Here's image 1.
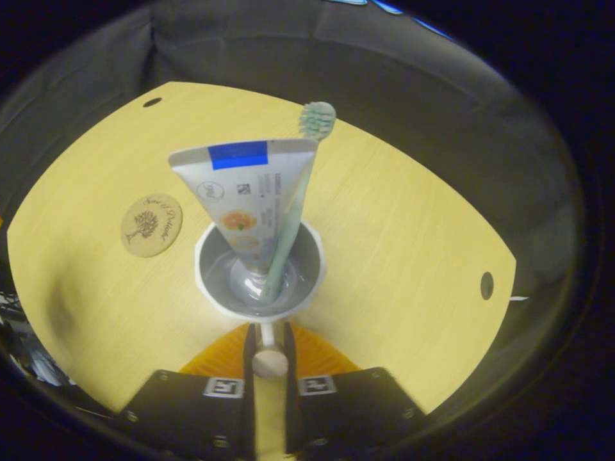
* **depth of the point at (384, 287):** 21 centimetres.
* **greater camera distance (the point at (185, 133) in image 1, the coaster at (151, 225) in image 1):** The point at (185, 133) in image 1.
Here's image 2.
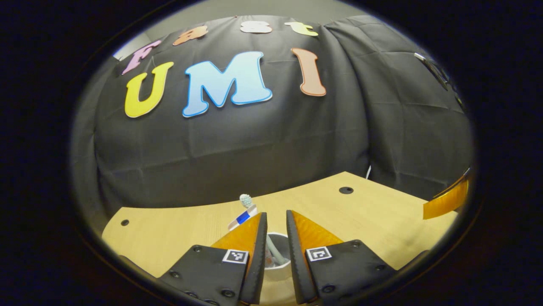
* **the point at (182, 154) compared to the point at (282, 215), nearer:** The point at (282, 215).
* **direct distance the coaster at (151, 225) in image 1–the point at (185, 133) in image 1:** 20 centimetres.
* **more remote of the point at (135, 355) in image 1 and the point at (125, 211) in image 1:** The point at (125, 211) in image 1.
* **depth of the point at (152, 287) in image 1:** 17 centimetres.
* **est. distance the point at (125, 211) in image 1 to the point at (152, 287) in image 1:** 13 centimetres.
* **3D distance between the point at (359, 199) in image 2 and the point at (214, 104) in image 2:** 75 centimetres.
